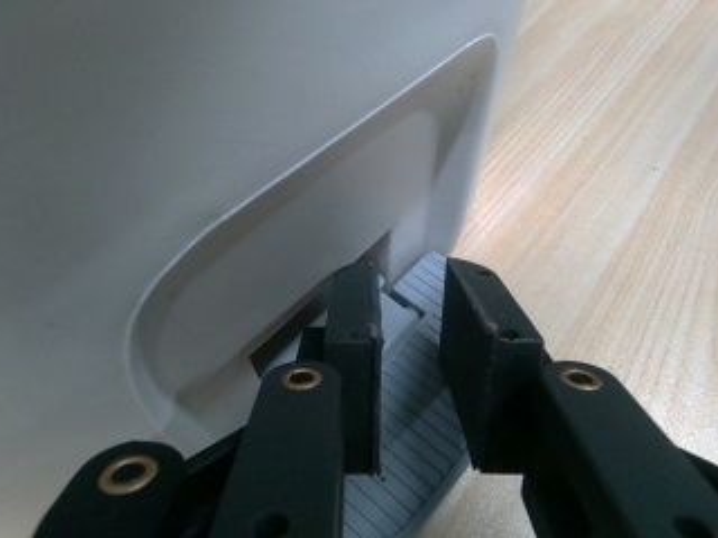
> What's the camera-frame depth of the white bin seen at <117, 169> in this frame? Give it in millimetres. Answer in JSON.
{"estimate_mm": 42}
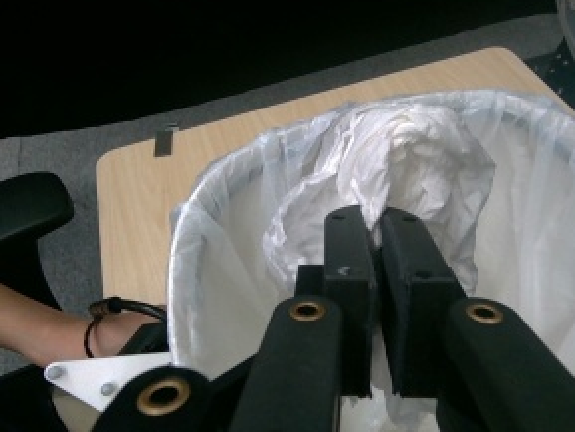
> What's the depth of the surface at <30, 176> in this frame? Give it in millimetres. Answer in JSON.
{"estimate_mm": 504}
